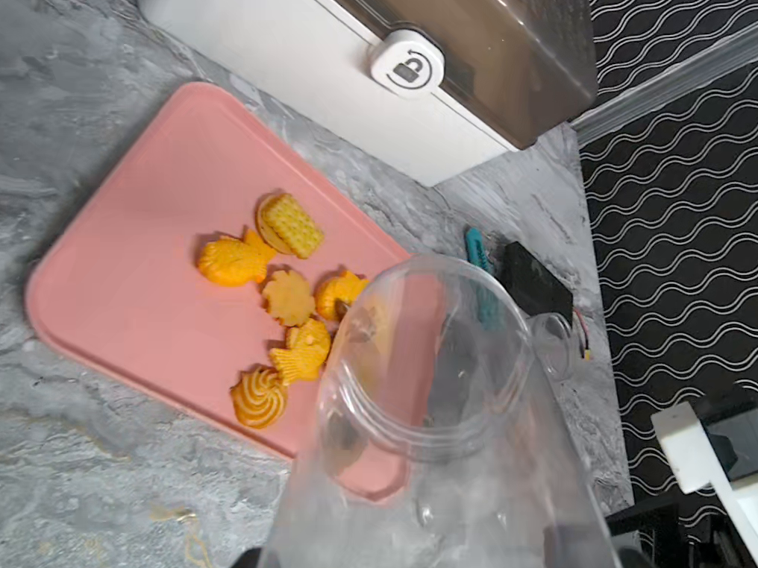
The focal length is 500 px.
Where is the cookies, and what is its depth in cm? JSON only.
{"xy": [284, 296], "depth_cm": 39.9}
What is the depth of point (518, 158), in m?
0.763
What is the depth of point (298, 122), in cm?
46.2
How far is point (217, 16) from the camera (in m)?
0.364
